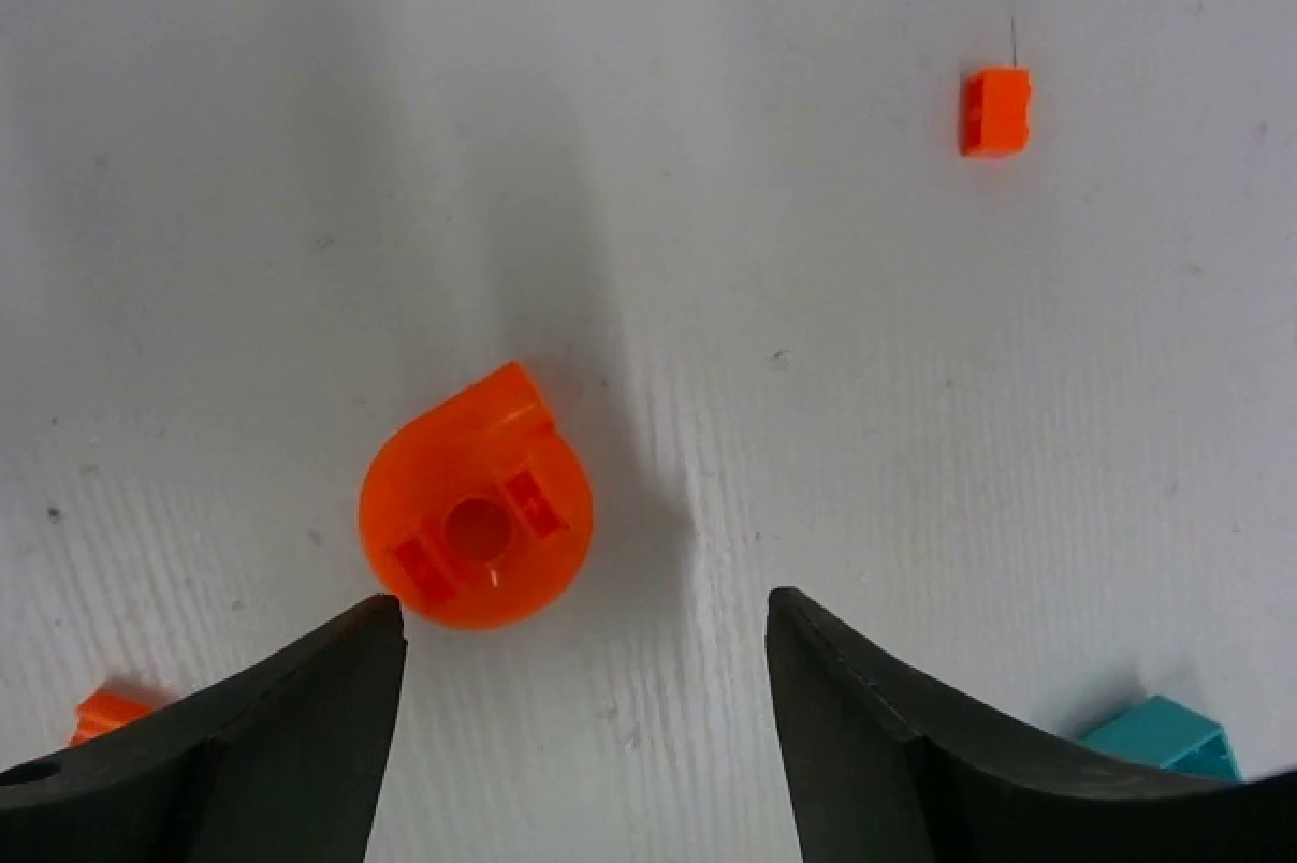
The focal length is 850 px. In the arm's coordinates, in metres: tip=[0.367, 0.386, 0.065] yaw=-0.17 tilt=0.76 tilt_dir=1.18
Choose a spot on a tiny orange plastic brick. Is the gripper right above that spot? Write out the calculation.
Tiny orange plastic brick: pixel (993, 91)
Spot straight below the gripper: (565, 583)
Offset right in the image ≈ 0.089 m
Offset up in the image ≈ 0.098 m
Image right, in the arm's axes = (cos(yaw), sin(yaw)) = (cos(-0.17), sin(-0.17)) = (0.986, -0.169)
Image up, in the arm's axes = (-sin(yaw), cos(yaw)) = (0.169, 0.986)
Move = offset right * image right + offset up * image up = 0.089 * (0.986, -0.169) + 0.098 * (0.169, 0.986) = (0.104, 0.082) m
Target = tip + move = (0.367, 0.386) + (0.104, 0.082) = (0.471, 0.468) m
Length of the move = sqrt(0.104^2 + 0.082^2) = 0.132 m
Lined up (within 0.02 m)? 0.132 >= 0.02, so no
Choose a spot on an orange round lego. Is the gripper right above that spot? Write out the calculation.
Orange round lego: pixel (473, 518)
Spot straight below the gripper: (565, 583)
Offset right in the image ≈ -0.018 m
Offset up in the image ≈ 0.014 m
Image right, in the arm's axes = (cos(yaw), sin(yaw)) = (cos(-0.17), sin(-0.17)) = (0.986, -0.169)
Image up, in the arm's axes = (-sin(yaw), cos(yaw)) = (0.169, 0.986)
Move = offset right * image right + offset up * image up = -0.018 * (0.986, -0.169) + 0.014 * (0.169, 0.986) = (-0.015, 0.017) m
Target = tip + move = (0.367, 0.386) + (-0.015, 0.017) = (0.352, 0.403) m
Length of the move = sqrt((-0.015)^2 + 0.017^2) = 0.023 m
Lined up (within 0.02 m)? 0.023 >= 0.02, so no
